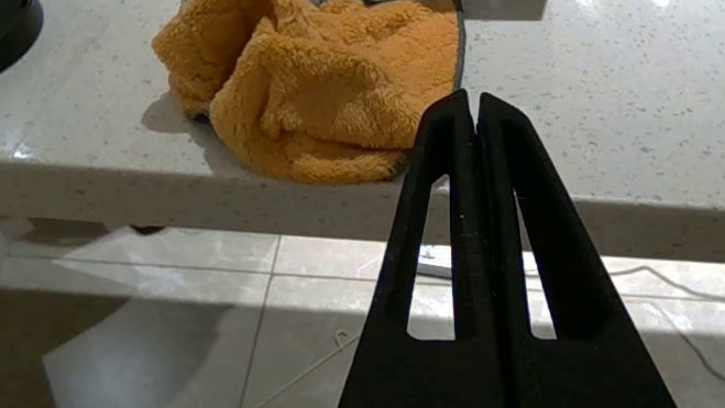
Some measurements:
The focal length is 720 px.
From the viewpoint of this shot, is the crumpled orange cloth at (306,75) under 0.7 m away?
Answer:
yes
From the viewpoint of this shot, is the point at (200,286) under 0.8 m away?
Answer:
no
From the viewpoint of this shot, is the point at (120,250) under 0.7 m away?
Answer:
no
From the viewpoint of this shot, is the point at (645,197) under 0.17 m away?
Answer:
no
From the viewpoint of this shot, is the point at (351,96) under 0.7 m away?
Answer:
yes
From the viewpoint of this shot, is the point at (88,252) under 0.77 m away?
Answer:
no
